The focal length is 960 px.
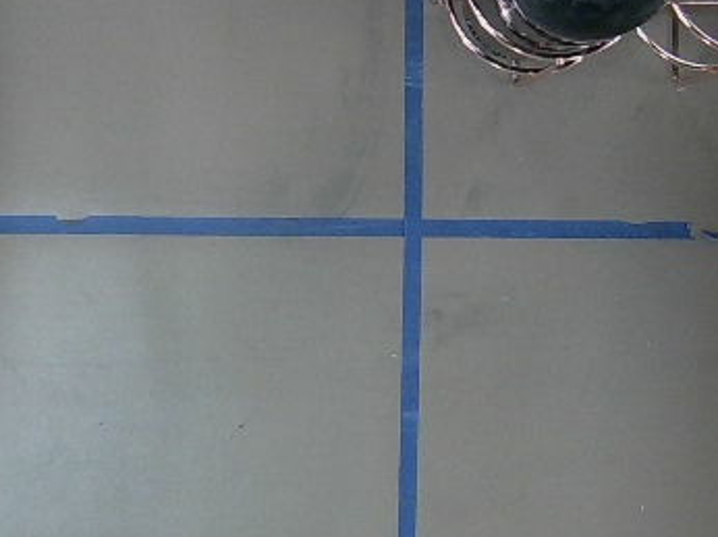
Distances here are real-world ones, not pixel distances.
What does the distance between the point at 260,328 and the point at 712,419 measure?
10.16 inches

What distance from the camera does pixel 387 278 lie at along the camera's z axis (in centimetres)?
52.3

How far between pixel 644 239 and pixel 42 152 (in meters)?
0.33

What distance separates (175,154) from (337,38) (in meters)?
0.11

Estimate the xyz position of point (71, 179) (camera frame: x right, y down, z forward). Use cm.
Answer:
(-15.2, -4.7, 51.7)

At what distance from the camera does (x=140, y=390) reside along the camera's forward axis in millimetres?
528

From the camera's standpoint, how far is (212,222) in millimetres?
519

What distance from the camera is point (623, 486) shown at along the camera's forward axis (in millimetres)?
534

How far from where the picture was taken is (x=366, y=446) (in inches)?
20.91

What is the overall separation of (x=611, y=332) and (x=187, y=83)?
26.6 cm

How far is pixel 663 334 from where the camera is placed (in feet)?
1.73

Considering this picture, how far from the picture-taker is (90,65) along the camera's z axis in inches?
20.16

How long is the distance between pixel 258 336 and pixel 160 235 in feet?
0.25

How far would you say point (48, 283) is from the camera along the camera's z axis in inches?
20.56

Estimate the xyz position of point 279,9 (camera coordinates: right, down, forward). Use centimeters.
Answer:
(-4.2, -13.7, 51.0)

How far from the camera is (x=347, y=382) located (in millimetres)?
528

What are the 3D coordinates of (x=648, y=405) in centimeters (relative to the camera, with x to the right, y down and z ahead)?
(16.2, 7.7, 53.0)

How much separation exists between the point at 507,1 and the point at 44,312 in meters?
0.29
